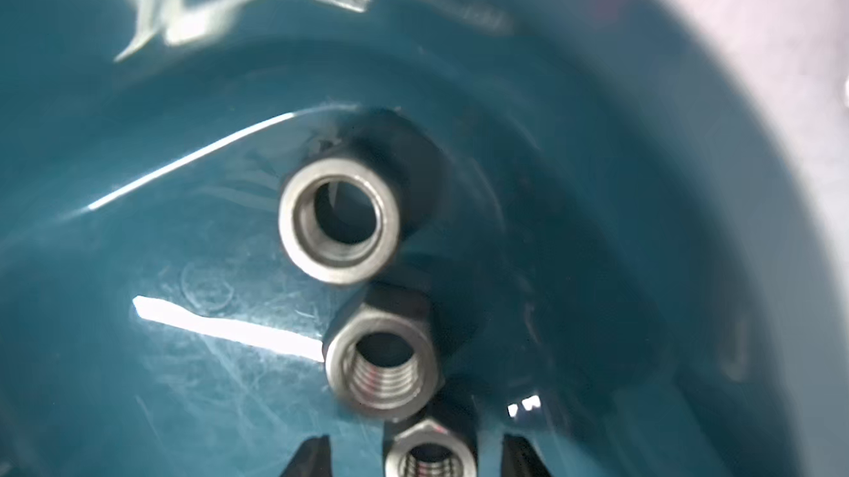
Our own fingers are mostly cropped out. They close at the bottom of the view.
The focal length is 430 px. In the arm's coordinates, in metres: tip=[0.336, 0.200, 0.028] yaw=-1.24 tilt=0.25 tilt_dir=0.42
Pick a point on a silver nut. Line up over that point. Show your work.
Silver nut: pixel (429, 471)
Spot straight below the gripper: (424, 456)
Error right in the picture ≈ 0.002 m
Error up in the picture ≈ -0.005 m
Picture right, in the arm's axes = (cos(yaw), sin(yaw)) = (cos(-1.24), sin(-1.24)) = (0.325, -0.946)
Picture up, in the arm's axes = (-sin(yaw), cos(yaw)) = (0.946, 0.325)
Move = error right × picture right + error up × picture up = 0.002 × (0.325, -0.946) + (-0.005) × (0.946, 0.325) = (-0.004, -0.004) m
Target = tip + move = (0.336, 0.200) + (-0.004, -0.004) = (0.332, 0.196) m
Length of the move = √((-0.004)² + (-0.004)²) = 0.006 m
Lined up to begin with (within 0.02 m)? 0.006 < 0.02, so yes
